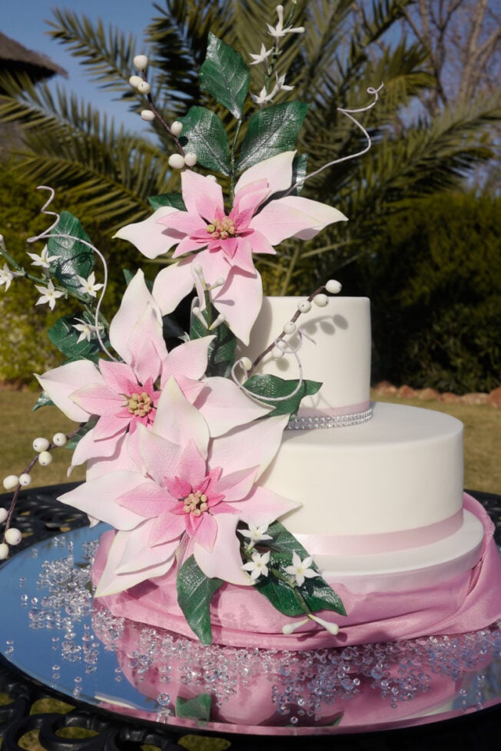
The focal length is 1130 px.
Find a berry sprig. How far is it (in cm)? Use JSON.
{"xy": [155, 114], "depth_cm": 74.4}
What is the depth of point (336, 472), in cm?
75.3
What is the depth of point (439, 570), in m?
0.764
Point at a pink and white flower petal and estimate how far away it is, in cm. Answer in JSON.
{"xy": [293, 218], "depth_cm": 75.3}
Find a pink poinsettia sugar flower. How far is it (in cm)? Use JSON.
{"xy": [184, 495], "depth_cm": 72.6}
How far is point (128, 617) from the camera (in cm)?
80.6
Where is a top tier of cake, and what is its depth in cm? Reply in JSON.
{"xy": [320, 351], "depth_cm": 79.5}
